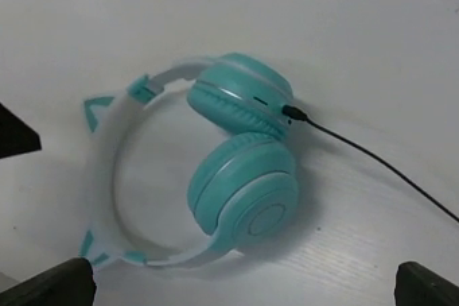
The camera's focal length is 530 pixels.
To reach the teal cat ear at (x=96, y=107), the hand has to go left.
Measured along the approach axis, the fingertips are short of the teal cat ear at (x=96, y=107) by 305 mm.
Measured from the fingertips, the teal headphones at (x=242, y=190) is 217 mm away.
